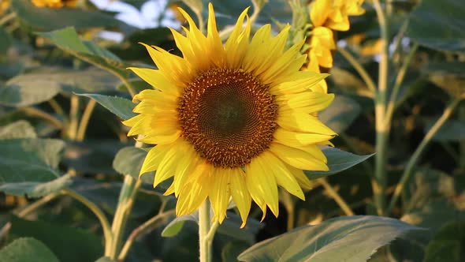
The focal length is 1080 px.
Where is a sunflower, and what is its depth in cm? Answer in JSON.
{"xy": [230, 117], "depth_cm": 111.3}
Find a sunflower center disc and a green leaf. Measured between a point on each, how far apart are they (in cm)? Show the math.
Sunflower center disc: pixel (228, 117), depth: about 111.4 cm
Green leaf: pixel (87, 50), depth: about 121.5 cm
Gap in the image plane: about 17.6 cm
Depth gap = 121.5 - 111.4 = 10.1 cm
Total distance = sqrt(gap in the image plane^2 + depth gap^2) = sqrt(17.6^2 + 10.1^2) = 20.3 cm
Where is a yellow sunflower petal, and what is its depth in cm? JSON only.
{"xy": [262, 182], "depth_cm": 106.3}
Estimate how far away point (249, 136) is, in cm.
110.1
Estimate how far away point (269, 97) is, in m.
1.092
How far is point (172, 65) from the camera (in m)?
1.037
